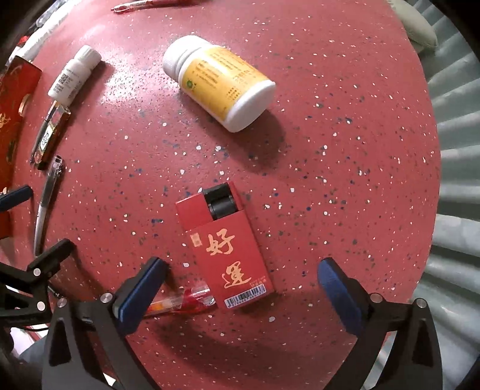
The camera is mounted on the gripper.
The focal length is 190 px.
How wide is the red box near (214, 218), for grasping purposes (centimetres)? About 3.5 centimetres, judging by the image.
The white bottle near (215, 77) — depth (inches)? It's 3.0 inches away.
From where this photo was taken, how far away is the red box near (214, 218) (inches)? 4.1 inches from the camera.
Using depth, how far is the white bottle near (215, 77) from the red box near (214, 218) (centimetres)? Around 7.7 centimetres.
